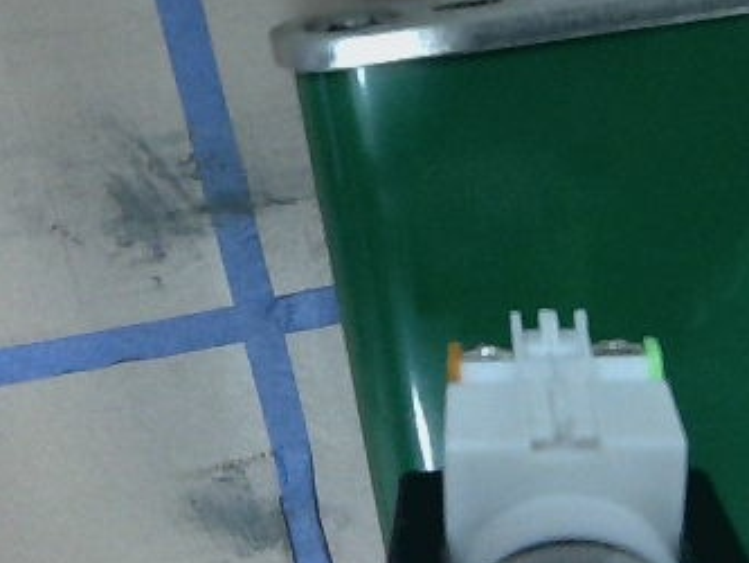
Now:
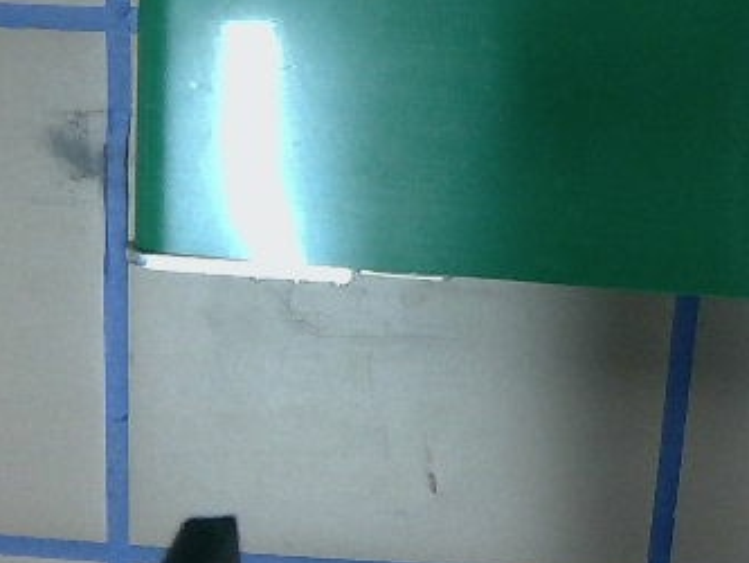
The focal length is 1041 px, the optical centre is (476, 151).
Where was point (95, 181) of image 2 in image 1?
[276, 550]
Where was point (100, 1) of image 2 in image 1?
[224, 299]
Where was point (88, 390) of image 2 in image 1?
out of view
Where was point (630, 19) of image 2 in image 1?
out of view
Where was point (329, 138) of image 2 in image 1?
hidden
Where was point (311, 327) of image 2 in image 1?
out of view
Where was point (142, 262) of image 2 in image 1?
out of view
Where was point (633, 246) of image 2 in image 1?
out of view
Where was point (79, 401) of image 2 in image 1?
out of view
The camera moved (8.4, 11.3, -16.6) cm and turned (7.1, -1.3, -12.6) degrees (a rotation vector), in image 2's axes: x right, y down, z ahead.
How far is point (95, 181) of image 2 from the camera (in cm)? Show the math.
In image 1: (276, 550)
Lens distortion: small
Without the rotation = (276, 550) rotated by (-7.1, 1.3, 12.6) degrees = (189, 648)
Disparity in y = 648 − 181 = 467 px
Pixels from centre = 648 − 151 = 497 px
Depth = (focal length × move down − pixels from centre × move ahead) ÷ disparity = (1041 × 11.3 − 497 × (-16.6)) ÷ 467 = (11763.3 − (-8250.2)) ÷ 467 = 20013.5 ÷ 467 = 42.9 cm
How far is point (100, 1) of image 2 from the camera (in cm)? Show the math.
In image 1: (224, 299)
Lens distortion: small
Without the rotation = (224, 299) rotated by (-7.1, 1.3, 12.6) degrees = (203, 374)
Disparity in y = 374 − 1 = 373 px
Pixels from centre = 374 − 151 = 223 px
Depth = (focal length × move down − pixels from centre × move ahead) ÷ disparity = (1041 × 11.3 − 223 × (-16.6)) ÷ 373 = (11763.3 − (-3701.8)) ÷ 373 = 15465.1 ÷ 373 = 41.5 cm
